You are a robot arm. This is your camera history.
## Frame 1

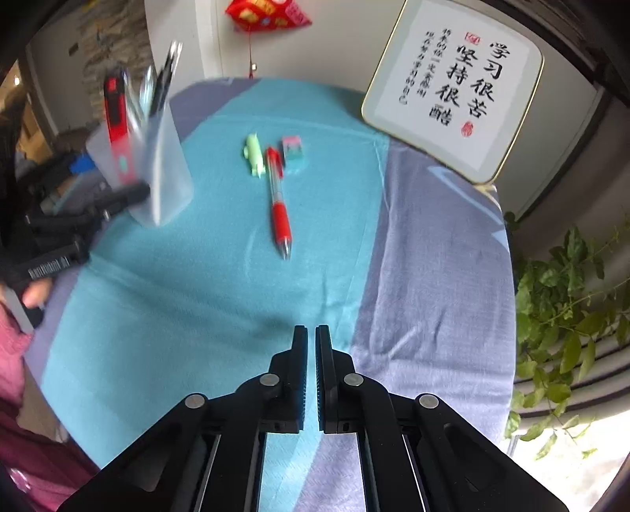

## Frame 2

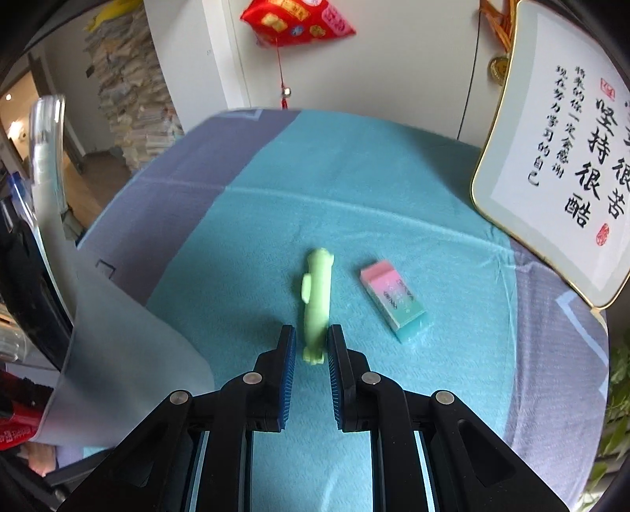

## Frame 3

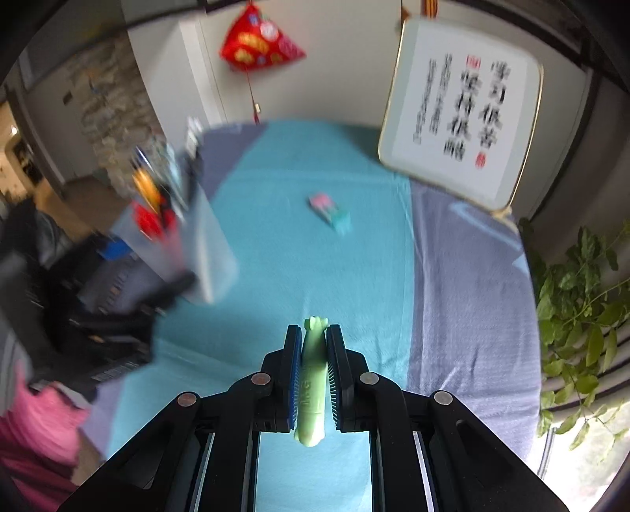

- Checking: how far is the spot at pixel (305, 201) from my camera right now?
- 10.8 inches.
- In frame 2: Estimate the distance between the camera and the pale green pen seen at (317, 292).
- 5.2 inches.
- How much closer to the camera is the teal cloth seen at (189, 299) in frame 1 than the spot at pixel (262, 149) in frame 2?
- 3.2 inches.
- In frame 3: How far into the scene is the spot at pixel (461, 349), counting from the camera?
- 6.6 inches.
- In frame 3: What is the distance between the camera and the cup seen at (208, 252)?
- 7.3 inches.
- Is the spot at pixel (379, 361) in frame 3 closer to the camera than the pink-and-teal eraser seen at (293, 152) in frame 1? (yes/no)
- Yes.
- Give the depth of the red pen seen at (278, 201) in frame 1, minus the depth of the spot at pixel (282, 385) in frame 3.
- 4.6 inches.
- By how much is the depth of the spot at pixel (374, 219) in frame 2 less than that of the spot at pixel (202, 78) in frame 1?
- 13.3 inches.
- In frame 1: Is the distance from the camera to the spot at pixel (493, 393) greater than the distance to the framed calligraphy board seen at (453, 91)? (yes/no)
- No.
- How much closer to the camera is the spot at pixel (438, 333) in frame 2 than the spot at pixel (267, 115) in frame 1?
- 6.1 inches.
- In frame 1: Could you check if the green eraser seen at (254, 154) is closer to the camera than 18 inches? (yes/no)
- Yes.
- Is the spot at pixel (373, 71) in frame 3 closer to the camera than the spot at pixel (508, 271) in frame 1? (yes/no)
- No.
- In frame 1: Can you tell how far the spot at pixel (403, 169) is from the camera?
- 9.2 inches.
